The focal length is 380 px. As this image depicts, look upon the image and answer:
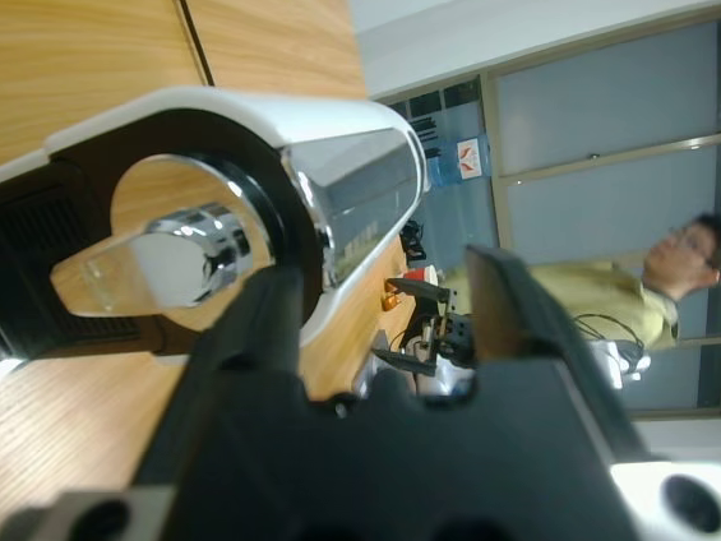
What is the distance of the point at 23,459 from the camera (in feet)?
0.691

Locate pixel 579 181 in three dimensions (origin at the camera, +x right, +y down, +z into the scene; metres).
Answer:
(1.323, -0.533, 2.271)

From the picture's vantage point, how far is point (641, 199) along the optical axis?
2.198 metres

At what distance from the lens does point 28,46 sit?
246 millimetres

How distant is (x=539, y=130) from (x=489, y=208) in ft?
1.709

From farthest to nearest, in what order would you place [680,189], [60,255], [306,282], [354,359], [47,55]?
[680,189]
[354,359]
[47,55]
[60,255]
[306,282]

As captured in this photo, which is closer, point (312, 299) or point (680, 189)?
point (312, 299)

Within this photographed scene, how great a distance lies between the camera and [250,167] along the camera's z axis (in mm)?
126

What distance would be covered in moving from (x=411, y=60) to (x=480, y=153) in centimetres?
66.5

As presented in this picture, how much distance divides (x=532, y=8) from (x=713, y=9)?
88.9cm

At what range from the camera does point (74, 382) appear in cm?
24.4

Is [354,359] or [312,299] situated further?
[354,359]

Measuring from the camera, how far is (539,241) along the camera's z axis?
2456mm

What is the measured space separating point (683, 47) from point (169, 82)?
2605mm

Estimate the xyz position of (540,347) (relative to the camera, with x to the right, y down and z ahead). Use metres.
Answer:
(0.036, 0.015, 0.073)

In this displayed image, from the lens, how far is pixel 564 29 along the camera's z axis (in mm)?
1946

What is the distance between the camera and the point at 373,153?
0.615 ft

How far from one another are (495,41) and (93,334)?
7.920 ft

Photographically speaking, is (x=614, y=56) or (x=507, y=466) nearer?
(x=507, y=466)

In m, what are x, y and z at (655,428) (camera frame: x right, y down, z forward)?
(2.106, 1.124, 2.556)

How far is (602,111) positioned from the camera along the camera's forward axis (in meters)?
2.121

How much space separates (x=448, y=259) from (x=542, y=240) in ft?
2.033

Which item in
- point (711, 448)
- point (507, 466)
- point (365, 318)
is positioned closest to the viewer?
point (507, 466)
